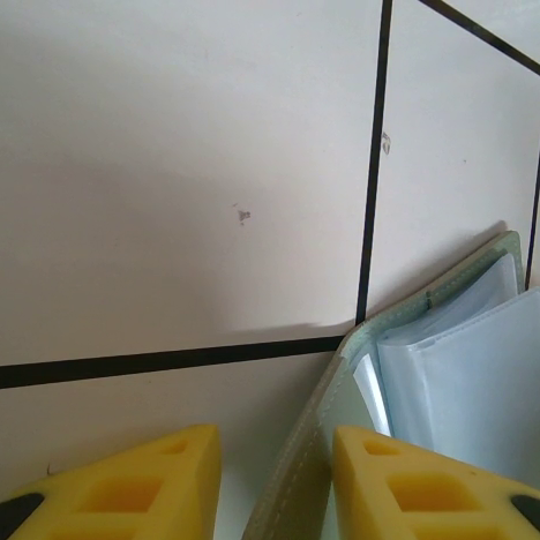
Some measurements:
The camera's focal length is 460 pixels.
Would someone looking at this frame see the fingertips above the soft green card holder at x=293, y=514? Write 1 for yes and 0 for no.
1

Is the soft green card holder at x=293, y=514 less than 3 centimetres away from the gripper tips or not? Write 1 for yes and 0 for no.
1

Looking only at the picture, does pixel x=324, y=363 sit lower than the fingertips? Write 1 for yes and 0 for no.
0

